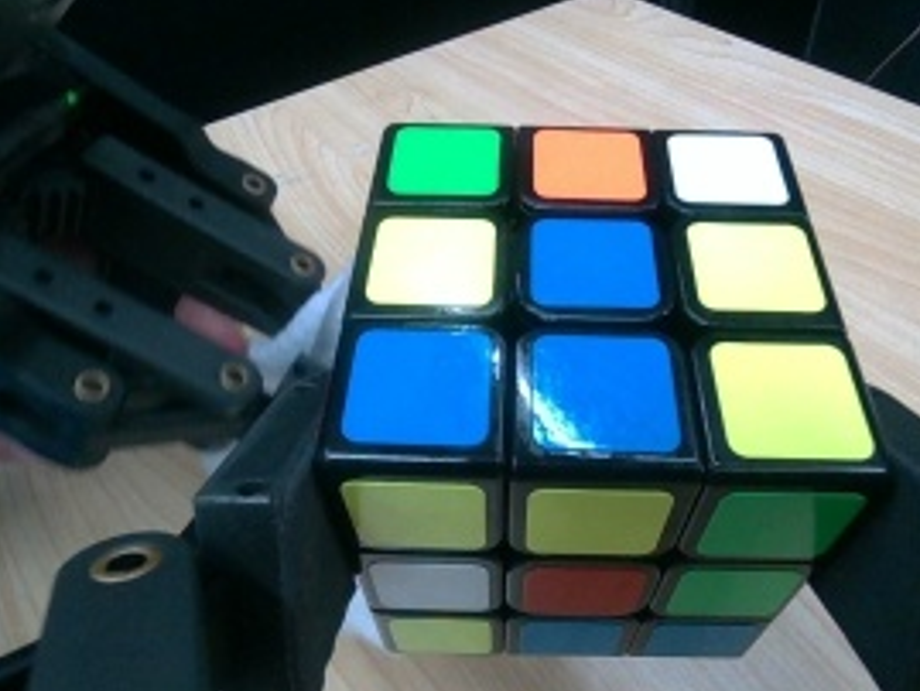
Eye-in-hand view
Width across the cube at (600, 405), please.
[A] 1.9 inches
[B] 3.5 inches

[A]

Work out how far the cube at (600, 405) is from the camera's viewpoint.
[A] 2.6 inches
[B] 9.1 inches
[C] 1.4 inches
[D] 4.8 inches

[A]

